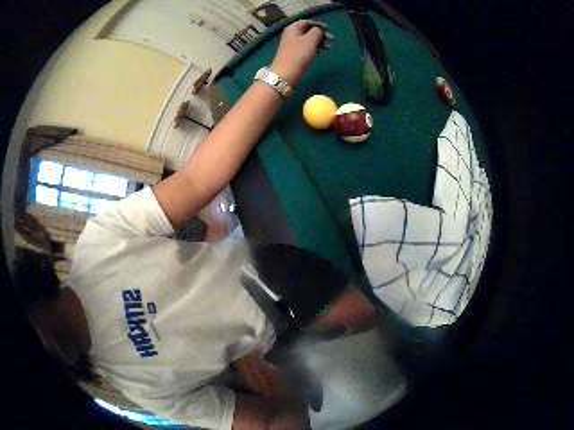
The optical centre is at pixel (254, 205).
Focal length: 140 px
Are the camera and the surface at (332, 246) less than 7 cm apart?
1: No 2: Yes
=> 1: No
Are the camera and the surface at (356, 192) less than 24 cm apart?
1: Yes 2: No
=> 1: Yes
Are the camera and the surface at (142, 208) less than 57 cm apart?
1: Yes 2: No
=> 1: Yes
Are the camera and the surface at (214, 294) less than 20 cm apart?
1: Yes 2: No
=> 2: No
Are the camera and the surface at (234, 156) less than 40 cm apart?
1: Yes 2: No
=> 1: Yes
